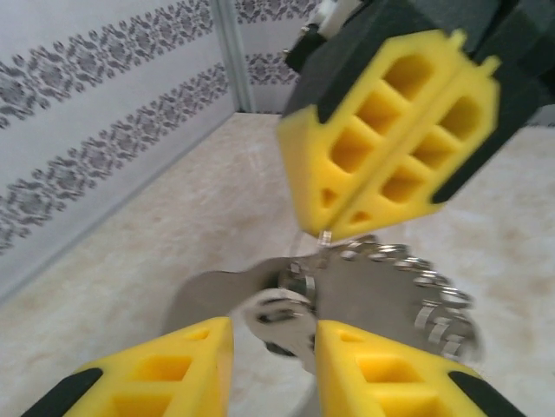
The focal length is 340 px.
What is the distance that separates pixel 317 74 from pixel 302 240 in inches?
13.02

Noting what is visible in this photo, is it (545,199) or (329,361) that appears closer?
(329,361)

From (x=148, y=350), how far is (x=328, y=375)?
4.0cm

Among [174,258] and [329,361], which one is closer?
[329,361]

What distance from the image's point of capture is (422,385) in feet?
0.199

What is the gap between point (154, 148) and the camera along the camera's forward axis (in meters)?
0.642

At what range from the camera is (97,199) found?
55.3 centimetres

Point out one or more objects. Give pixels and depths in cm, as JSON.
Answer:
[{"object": "plate", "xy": [390, 295], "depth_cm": 11.8}]

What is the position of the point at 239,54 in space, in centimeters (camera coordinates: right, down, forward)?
(-7.2, -35.6, 77.1)

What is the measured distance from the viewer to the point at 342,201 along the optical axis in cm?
9.9

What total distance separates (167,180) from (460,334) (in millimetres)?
547

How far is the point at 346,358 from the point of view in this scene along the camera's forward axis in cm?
7.0

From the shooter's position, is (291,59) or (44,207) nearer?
(291,59)

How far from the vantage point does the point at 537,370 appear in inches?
10.30

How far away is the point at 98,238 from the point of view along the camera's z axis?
1.621 feet

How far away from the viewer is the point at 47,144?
1.555 feet

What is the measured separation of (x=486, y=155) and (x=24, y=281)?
549 millimetres

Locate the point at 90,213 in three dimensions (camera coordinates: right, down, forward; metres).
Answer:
(-0.291, 0.003, 0.545)
